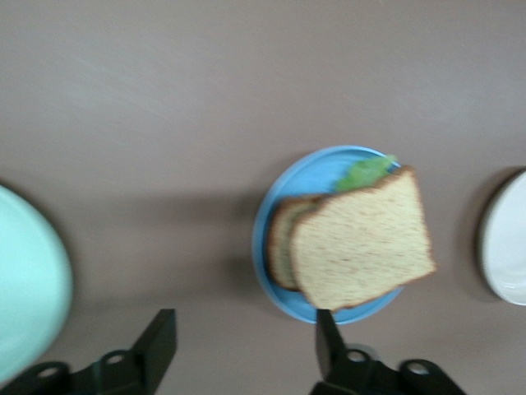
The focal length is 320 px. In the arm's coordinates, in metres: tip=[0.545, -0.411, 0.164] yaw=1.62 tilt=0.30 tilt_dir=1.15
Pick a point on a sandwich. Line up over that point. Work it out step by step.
Sandwich: at (362, 239)
Going straight down, the gripper lands at: (211, 227)
Error right in the picture ≈ 0.123 m
Error up in the picture ≈ 0.000 m
Picture right, in the arm's axes = (cos(yaw), sin(yaw)) = (cos(1.62), sin(1.62)) = (-0.049, 0.999)
Picture up, in the arm's axes = (-sin(yaw), cos(yaw)) = (-0.999, -0.049)
Move = error right · picture right + error up · picture up = 0.123 · (-0.049, 0.999) + 0.000 · (-0.999, -0.049) = (-0.006, 0.123) m
Target = tip + move = (0.545, -0.411) + (-0.006, 0.123) = (0.539, -0.288) m
Length of the move = √((-0.006)² + 0.123²) = 0.123 m
Lined up to begin with (within 0.02 m)? 0.123 ≥ 0.02, so no
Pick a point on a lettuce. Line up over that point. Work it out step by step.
Lettuce: at (366, 171)
Going straight down, the gripper lands at: (211, 227)
Error right in the picture ≈ 0.159 m
Error up in the picture ≈ 0.052 m
Picture right, in the arm's axes = (cos(yaw), sin(yaw)) = (cos(1.62), sin(1.62)) = (-0.049, 0.999)
Picture up, in the arm's axes = (-sin(yaw), cos(yaw)) = (-0.999, -0.049)
Move = error right · picture right + error up · picture up = 0.159 · (-0.049, 0.999) + 0.052 · (-0.999, -0.049) = (-0.060, 0.156) m
Target = tip + move = (0.545, -0.411) + (-0.060, 0.156) = (0.485, -0.255) m
Length of the move = √((-0.060)² + 0.156²) = 0.167 m
Lined up to begin with (within 0.02 m)? 0.167 ≥ 0.02, so no
